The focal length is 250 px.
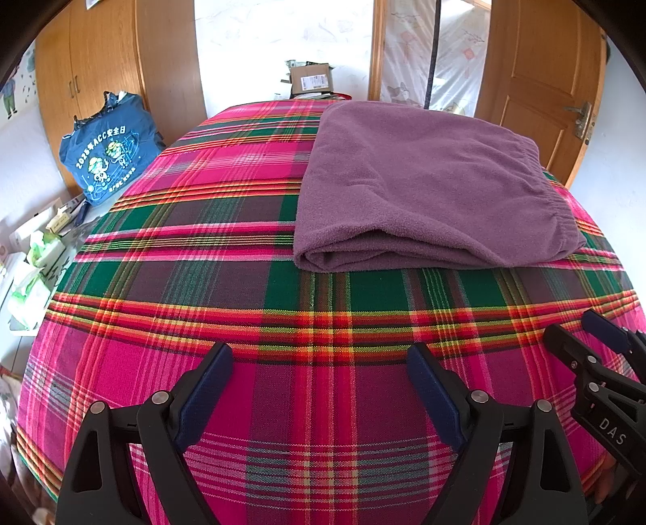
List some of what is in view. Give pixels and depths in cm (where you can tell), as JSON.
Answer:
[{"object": "wooden wardrobe", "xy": [101, 73]}, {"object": "wooden door", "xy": [541, 89]}, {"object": "plaid bed cover", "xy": [242, 283], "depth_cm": 15.1}, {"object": "purple fleece garment", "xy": [424, 190], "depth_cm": 17.6}, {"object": "cardboard box", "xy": [311, 79]}, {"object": "blue printed bag", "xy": [105, 158]}]

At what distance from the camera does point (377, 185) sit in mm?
172

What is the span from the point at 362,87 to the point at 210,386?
73.44 inches

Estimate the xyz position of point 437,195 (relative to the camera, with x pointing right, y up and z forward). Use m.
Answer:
(0.090, 0.065, 0.174)

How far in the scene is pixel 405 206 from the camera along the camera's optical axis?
16.5 cm

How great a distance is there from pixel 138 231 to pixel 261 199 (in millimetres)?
116

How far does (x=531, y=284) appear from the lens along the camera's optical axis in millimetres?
153

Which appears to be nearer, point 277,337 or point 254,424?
point 254,424

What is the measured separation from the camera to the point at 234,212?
18.7cm

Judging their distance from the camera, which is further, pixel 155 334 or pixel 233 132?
pixel 233 132

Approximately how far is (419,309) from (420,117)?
0.711 ft

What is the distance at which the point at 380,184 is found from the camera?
0.175m

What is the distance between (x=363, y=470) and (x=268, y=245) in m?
0.149

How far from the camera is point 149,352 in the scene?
4.63 inches

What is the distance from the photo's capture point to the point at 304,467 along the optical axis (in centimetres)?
9.2

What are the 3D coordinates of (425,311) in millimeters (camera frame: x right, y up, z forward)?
(63, -21, 142)

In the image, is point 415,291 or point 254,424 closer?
point 254,424

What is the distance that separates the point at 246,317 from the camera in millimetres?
137
